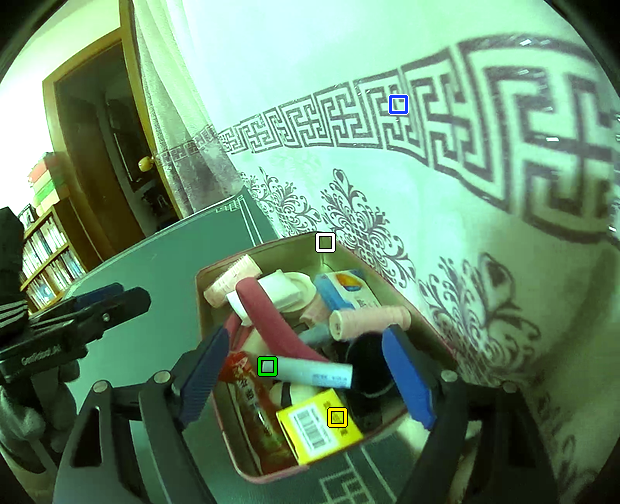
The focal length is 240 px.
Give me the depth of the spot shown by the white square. 32.1cm.
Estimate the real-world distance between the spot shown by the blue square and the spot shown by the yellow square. 18.9cm.
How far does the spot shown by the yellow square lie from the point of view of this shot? 13.2cm.
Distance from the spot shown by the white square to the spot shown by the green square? 19.3cm.
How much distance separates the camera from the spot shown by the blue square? 9.6cm.
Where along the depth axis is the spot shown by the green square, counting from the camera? 17.3cm.
